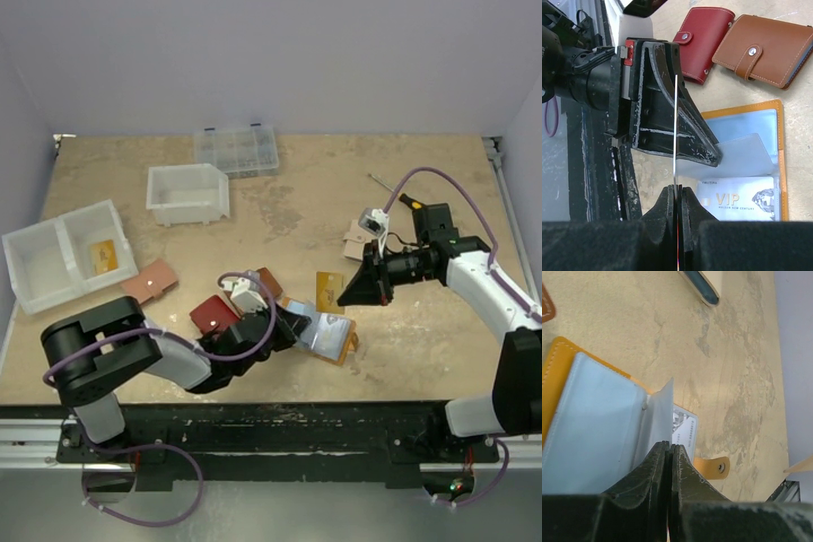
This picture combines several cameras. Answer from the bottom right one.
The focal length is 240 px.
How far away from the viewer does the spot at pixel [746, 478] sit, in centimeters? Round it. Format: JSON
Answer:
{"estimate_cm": 36}
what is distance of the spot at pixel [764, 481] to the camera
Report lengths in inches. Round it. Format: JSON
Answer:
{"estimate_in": 17}
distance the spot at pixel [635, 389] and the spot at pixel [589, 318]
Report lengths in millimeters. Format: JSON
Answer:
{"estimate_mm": 58}
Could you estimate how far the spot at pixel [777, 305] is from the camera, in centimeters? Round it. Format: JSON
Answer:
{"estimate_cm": 61}
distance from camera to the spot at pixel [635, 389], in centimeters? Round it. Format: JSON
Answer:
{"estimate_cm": 18}
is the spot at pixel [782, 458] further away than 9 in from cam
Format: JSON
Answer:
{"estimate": true}
